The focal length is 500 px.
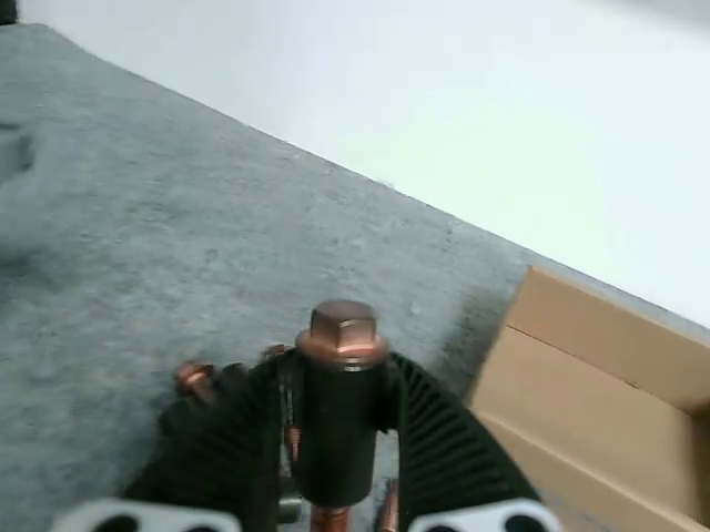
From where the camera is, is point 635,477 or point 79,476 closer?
point 79,476

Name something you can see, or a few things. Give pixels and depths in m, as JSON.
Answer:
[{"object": "black sleeve", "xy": [335, 433], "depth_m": 0.112}, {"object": "bolt", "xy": [342, 330], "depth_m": 0.108}]

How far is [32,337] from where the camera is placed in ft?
0.818

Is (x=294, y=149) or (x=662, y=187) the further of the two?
(x=294, y=149)

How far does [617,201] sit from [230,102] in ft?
1.286

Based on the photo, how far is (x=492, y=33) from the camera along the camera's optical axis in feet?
1.319

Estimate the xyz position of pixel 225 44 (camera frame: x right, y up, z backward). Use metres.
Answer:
(-0.145, 0.225, -0.510)

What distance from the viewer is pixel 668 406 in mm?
325

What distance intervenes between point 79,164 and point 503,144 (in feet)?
1.130

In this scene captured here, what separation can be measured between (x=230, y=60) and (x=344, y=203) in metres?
0.208

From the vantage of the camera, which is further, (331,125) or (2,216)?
(331,125)

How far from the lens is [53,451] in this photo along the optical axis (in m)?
0.207

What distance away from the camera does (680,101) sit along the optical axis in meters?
0.367

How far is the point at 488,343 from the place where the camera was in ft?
1.101

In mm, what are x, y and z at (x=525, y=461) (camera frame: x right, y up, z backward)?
(66, -82, -211)

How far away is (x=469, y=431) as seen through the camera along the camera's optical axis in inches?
3.76

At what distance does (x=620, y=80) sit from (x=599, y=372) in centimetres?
21.9

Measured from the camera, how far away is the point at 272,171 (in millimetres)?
460
